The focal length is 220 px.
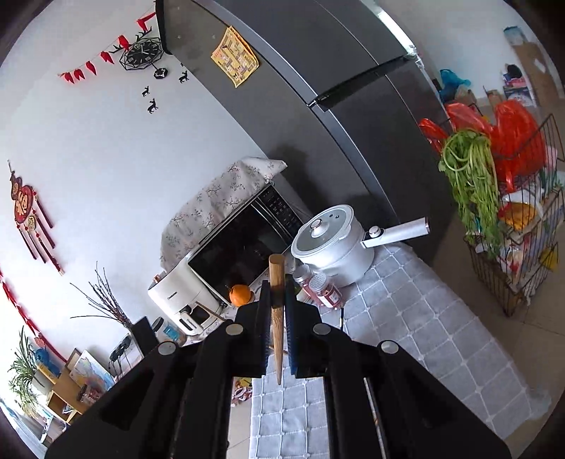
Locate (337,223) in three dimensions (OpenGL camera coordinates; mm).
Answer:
(173, 32, -629)

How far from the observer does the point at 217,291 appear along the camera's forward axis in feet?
2.623

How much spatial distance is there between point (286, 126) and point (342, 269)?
0.561 metres

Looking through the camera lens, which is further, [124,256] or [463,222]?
[124,256]

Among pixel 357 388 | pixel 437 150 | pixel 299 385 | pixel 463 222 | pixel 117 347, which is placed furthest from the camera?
pixel 117 347

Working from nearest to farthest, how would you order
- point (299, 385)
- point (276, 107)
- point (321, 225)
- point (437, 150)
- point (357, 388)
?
point (357, 388), point (437, 150), point (299, 385), point (321, 225), point (276, 107)

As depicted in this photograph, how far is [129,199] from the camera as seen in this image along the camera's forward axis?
93.9 cm

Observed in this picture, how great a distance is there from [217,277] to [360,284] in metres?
0.511

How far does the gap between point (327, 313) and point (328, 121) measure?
0.583 m

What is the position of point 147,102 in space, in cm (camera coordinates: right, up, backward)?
(-72.9, 72.7, -88.3)

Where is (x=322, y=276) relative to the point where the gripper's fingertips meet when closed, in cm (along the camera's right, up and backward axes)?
(12.0, -8.1, -45.6)

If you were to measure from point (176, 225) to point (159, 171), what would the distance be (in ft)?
1.551

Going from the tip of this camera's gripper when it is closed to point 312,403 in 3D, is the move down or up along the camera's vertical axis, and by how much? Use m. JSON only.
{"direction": "down", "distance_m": 0.361}

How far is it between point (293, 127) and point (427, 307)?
0.720 m

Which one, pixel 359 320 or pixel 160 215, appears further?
pixel 160 215

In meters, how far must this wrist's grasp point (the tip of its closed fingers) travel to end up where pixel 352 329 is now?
0.478

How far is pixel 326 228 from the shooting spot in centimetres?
64.4

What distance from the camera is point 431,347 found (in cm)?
31.4

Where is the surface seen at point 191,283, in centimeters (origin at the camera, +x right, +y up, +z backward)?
(-36.5, -20.7, -85.0)

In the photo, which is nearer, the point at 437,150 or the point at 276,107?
the point at 437,150

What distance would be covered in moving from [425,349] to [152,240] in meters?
1.201

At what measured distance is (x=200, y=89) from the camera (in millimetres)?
960

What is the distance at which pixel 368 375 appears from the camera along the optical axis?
0.198 feet

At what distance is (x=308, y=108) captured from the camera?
60.0 cm

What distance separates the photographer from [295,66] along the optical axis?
1.625 ft

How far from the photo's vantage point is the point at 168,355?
0.200 feet

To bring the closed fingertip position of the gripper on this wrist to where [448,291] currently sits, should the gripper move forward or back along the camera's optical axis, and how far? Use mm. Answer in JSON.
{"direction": "forward", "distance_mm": 246}
